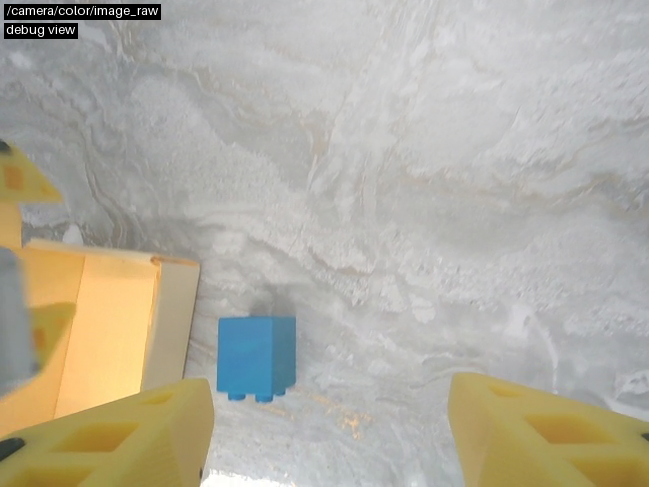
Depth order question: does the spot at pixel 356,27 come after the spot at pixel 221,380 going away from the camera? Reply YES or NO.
YES
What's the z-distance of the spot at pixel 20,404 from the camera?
9.9 in
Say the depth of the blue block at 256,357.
7.8 in
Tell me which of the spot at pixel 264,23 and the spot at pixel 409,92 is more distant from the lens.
The spot at pixel 264,23
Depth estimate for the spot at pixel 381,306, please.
8.5 in
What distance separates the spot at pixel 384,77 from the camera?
9.2 in
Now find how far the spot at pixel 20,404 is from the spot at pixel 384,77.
12.1 in
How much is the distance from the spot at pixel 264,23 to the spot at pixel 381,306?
8.1 in
